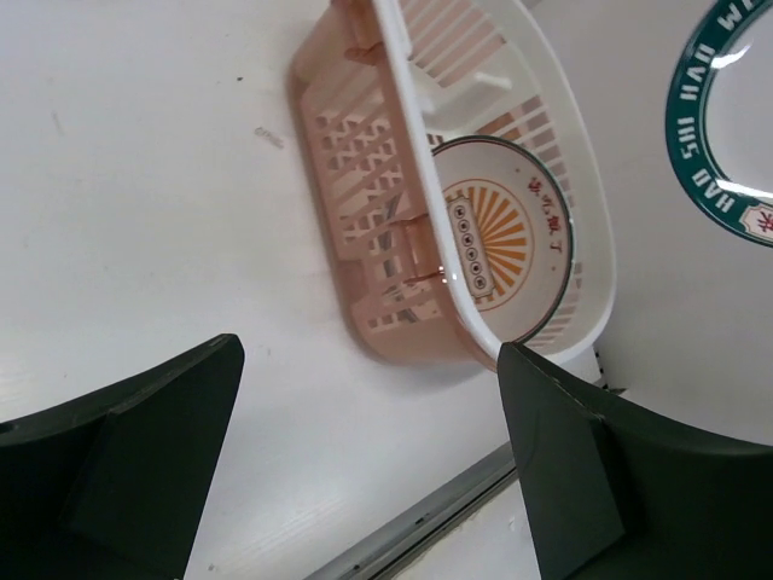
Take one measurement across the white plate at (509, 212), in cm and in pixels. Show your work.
True span ≈ 17.0 cm
Opposite edges: (489, 137), (538, 330)
Apparent span = √((538 − 489)² + (330 − 137)²) = 199 px
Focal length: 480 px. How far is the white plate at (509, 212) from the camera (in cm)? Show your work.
Depth = focal length × true span ÷ apparent span = 480 × 17.0 ÷ 199 = 41.0 cm
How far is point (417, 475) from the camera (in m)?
0.482
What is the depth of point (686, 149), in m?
0.334
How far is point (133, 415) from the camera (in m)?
0.088
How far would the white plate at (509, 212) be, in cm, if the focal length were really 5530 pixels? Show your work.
Depth = focal length × true span ÷ apparent span = 5530 × 17.0 ÷ 199 = 472.4 cm
